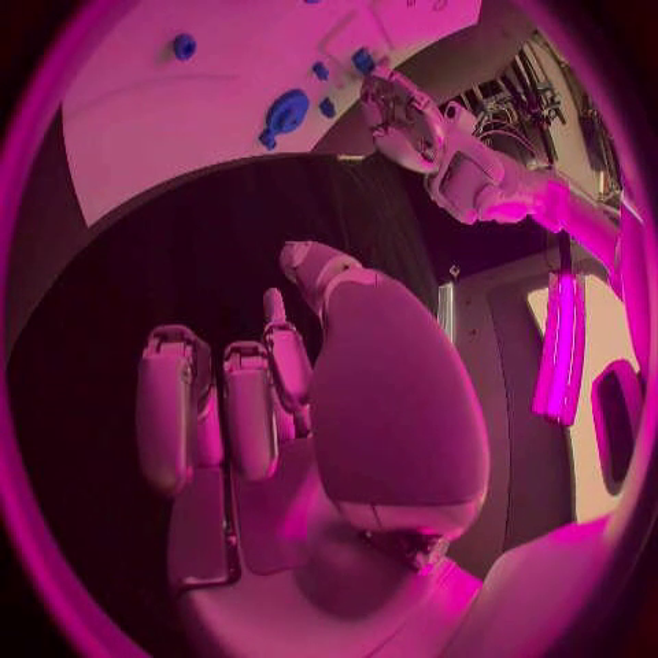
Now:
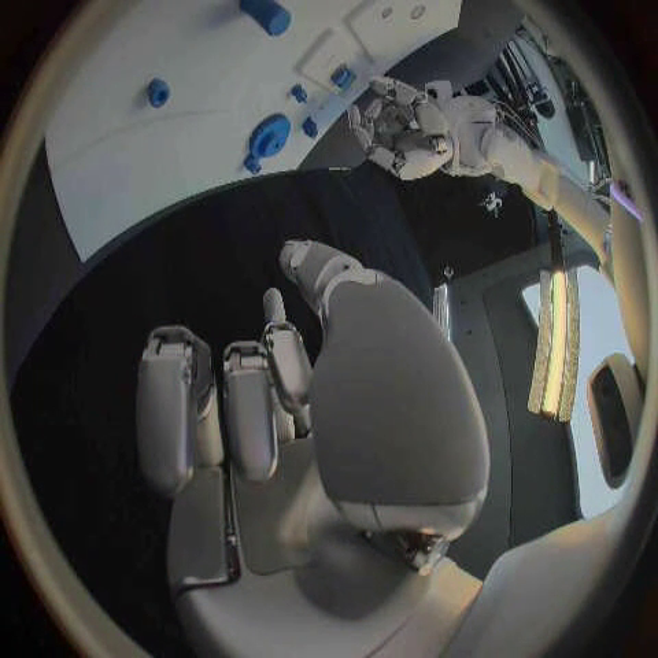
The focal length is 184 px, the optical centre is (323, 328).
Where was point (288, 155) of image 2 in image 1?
[304, 134]
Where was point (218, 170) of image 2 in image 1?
[234, 142]
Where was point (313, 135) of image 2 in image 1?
[330, 116]
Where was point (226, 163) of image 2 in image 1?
[243, 135]
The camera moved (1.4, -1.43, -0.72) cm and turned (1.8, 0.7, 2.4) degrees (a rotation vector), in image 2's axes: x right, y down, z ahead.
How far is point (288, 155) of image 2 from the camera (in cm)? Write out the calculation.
Match in image 1: (304, 134)
Lens distortion: too large to triangulate
Estimated depth ≈ 27.9 cm
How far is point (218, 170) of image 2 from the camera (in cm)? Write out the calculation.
Match in image 1: (234, 142)
Lens distortion: too large to triangulate
Estimated depth ≈ 18.6 cm
